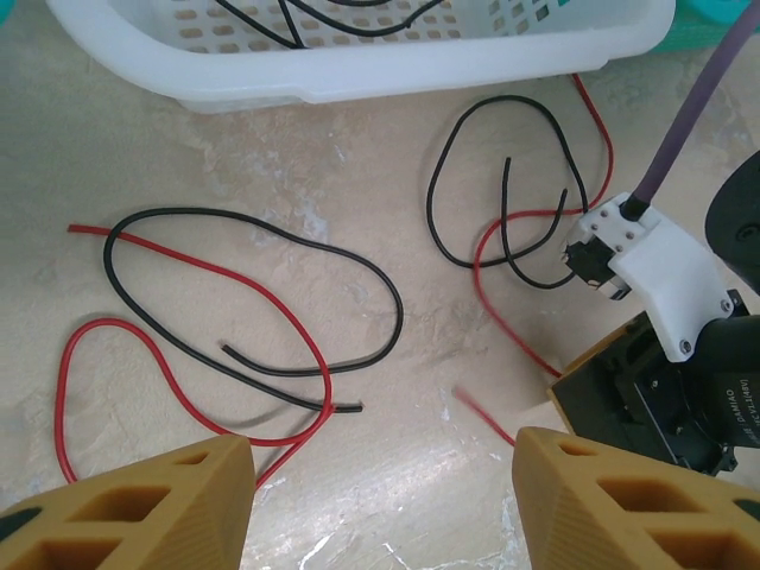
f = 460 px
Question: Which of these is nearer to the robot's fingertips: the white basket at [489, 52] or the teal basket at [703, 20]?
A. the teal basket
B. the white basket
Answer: B

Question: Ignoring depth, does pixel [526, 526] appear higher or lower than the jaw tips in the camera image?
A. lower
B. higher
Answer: A

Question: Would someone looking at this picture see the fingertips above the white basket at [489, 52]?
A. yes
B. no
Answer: B

